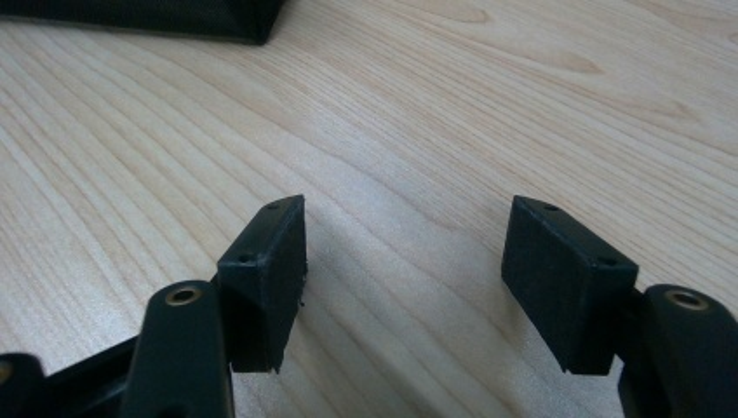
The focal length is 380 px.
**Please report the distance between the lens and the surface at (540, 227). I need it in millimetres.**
77 mm

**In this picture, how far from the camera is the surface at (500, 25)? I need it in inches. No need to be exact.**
6 in

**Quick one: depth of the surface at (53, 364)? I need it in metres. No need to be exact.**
0.09 m

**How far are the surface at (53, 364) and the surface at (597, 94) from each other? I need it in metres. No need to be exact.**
0.19 m

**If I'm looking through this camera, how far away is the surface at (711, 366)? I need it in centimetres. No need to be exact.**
5 cm

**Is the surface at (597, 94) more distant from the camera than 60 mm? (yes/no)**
Yes

